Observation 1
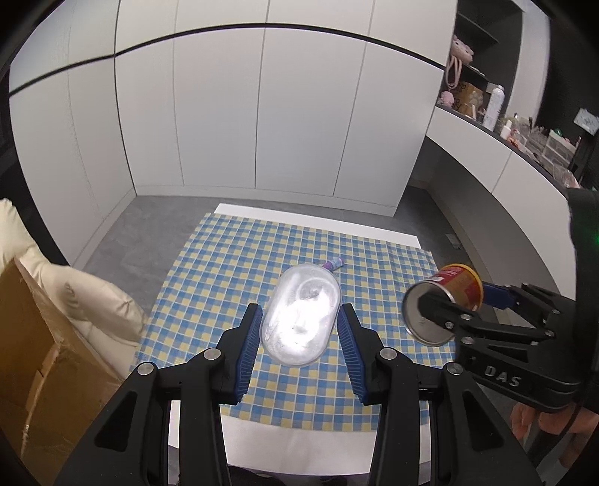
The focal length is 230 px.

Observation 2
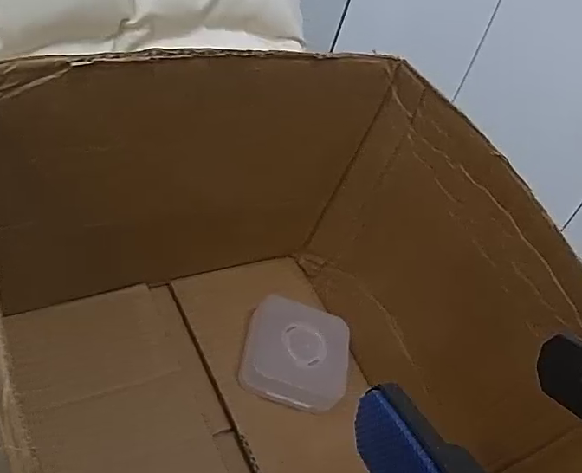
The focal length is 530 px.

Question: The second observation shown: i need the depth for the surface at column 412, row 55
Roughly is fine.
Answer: 146 centimeters

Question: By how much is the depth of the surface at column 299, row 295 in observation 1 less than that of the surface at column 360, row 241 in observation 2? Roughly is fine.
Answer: 31 centimeters

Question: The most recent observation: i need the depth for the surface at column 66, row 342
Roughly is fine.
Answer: 35 centimeters

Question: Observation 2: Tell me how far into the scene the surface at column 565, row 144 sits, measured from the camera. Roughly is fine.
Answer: 127 centimeters

